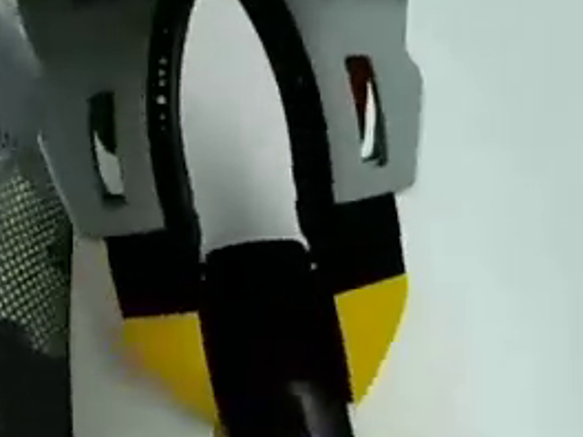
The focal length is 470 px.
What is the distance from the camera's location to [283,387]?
0.134m

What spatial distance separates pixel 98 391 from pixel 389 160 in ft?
0.423

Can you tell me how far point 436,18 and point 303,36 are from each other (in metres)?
0.220

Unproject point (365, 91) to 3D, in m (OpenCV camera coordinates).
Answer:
(0.018, -0.031, 0.112)

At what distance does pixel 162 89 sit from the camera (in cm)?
10.4

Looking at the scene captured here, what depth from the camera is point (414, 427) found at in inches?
5.90

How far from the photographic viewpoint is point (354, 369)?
13.5 cm

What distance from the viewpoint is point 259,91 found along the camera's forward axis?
23.6cm

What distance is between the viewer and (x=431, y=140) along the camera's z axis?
0.719ft

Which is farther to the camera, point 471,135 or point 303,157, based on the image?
point 471,135

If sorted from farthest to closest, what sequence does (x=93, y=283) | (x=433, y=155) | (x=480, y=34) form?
(x=480, y=34) → (x=433, y=155) → (x=93, y=283)

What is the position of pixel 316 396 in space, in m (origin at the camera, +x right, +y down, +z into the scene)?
(0.008, 0.054, 0.134)

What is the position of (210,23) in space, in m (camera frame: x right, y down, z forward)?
(-0.050, -0.122, 0.270)

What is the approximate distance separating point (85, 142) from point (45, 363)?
121 millimetres

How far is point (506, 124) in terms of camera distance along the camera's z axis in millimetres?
227

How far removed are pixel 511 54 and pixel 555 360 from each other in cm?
19.2

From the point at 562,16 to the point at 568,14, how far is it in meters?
0.012

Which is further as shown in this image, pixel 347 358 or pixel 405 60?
pixel 347 358

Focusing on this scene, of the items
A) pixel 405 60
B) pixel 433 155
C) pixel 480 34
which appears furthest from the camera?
pixel 480 34

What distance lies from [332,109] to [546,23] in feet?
0.904

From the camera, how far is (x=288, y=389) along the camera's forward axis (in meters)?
0.134

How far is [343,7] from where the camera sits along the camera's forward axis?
9.6 cm

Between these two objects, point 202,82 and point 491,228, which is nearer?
point 491,228
